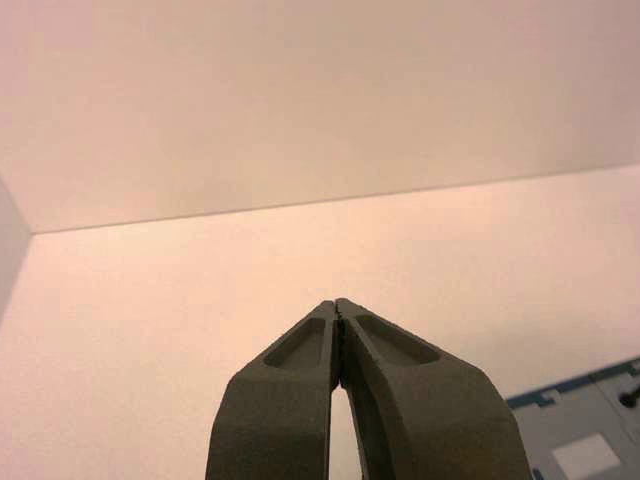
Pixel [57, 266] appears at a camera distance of 57.1 cm.
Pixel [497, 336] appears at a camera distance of 51.5 cm.
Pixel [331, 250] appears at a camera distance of 59.5 cm.
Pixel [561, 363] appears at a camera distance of 49.4 cm.
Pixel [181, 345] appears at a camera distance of 49.4 cm.
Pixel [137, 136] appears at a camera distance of 54.1 cm.
